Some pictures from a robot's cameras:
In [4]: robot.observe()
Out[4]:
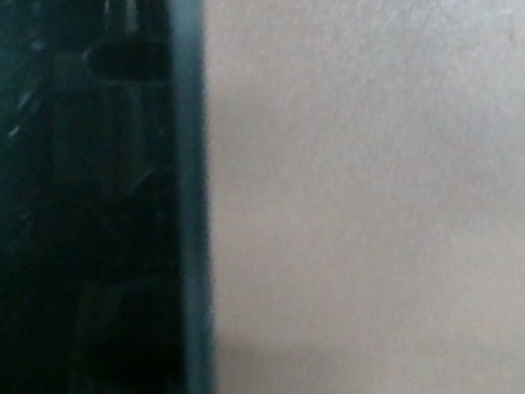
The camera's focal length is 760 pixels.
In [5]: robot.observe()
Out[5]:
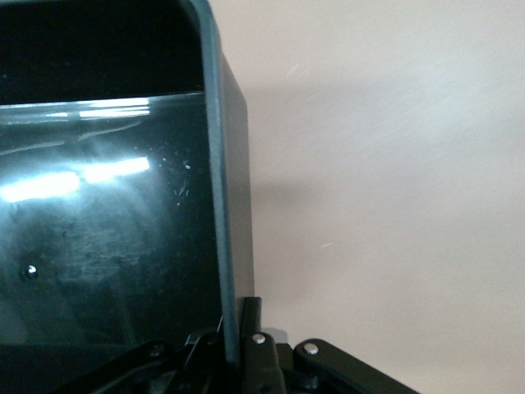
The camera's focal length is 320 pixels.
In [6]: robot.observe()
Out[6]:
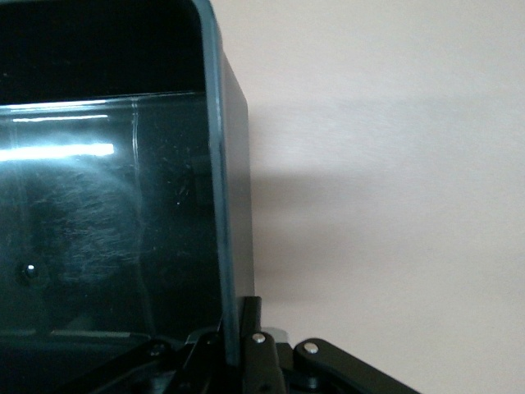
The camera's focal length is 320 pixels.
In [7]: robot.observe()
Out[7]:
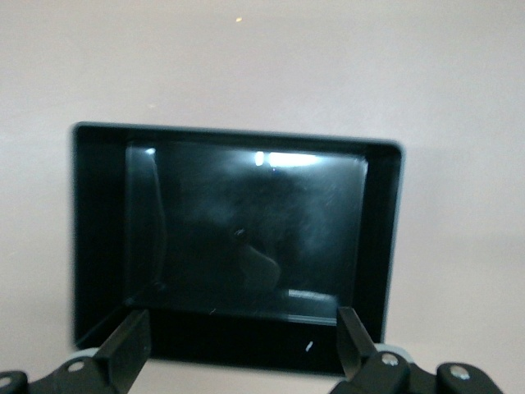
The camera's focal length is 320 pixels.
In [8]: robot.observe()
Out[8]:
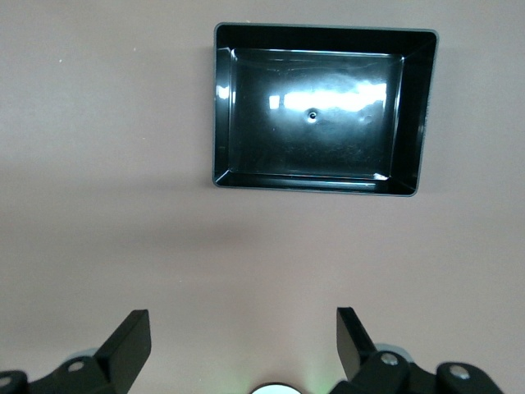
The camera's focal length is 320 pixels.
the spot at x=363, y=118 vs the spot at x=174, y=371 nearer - the spot at x=363, y=118
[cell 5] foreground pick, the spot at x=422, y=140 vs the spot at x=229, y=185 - the spot at x=229, y=185
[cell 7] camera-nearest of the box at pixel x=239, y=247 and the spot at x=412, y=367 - the spot at x=412, y=367
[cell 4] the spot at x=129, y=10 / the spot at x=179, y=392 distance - 102 mm
